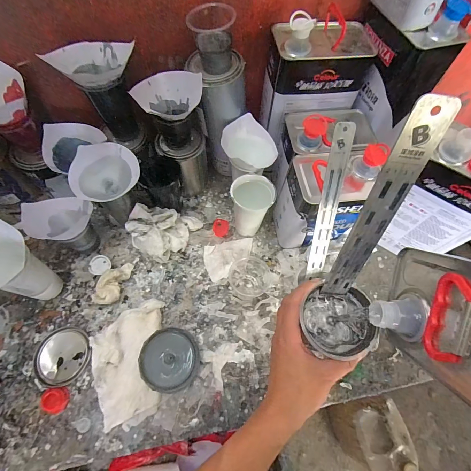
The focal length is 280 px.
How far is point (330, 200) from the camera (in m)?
0.460
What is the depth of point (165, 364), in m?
0.489
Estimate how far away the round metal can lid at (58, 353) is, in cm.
50.7
